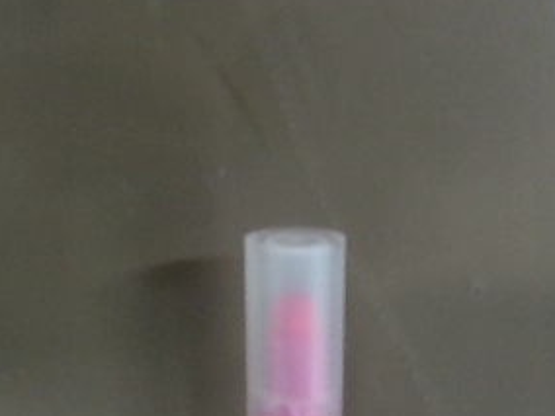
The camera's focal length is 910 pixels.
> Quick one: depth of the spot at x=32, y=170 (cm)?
15.7
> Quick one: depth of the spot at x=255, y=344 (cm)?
14.4
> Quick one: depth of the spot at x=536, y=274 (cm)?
16.7
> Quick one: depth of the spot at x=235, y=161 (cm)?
16.0
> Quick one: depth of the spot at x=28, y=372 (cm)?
16.3
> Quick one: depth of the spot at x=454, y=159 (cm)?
16.3
